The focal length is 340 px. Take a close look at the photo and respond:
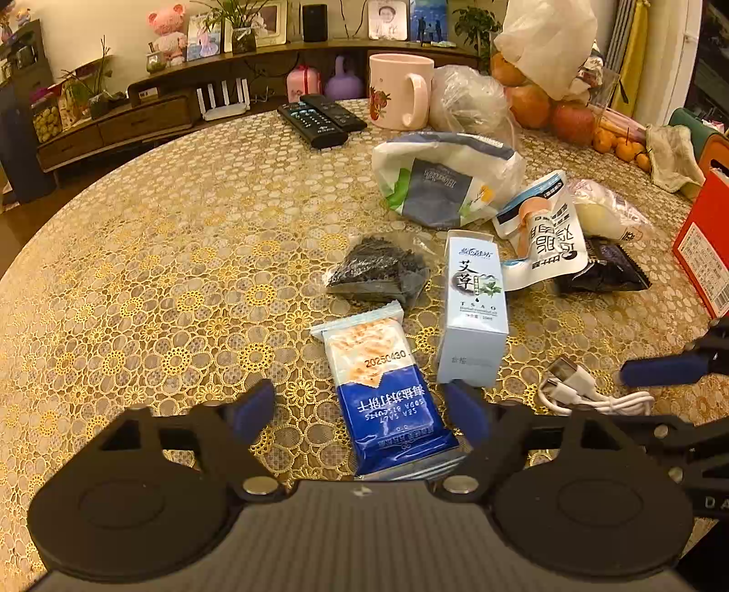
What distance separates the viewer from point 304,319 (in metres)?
0.196

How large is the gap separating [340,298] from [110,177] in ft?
1.313

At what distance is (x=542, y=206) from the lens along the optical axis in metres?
0.215

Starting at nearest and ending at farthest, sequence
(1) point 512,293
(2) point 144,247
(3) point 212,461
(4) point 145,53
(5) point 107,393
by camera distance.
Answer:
(3) point 212,461, (5) point 107,393, (1) point 512,293, (2) point 144,247, (4) point 145,53

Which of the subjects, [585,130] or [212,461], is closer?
[212,461]

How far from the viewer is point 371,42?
127.3 centimetres

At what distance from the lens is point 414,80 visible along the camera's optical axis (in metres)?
0.322

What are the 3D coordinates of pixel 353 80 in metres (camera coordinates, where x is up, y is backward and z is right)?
(1.012, -1.311, -0.037)

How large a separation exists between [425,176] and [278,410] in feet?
0.621

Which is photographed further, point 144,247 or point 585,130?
point 585,130

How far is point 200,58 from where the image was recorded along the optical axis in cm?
127.9

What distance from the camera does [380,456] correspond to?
133 mm

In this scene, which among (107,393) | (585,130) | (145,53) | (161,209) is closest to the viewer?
(107,393)

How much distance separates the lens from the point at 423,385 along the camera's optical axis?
15.3cm

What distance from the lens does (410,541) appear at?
0.149ft

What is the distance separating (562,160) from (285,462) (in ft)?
1.542

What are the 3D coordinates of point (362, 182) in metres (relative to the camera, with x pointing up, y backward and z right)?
(0.111, -0.301, 0.001)

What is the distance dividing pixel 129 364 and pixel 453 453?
188 millimetres

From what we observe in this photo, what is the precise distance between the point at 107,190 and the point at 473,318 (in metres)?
0.440

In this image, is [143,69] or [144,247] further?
[143,69]

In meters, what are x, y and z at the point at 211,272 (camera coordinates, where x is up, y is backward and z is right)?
(0.022, -0.224, -0.105)

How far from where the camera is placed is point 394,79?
0.342 m
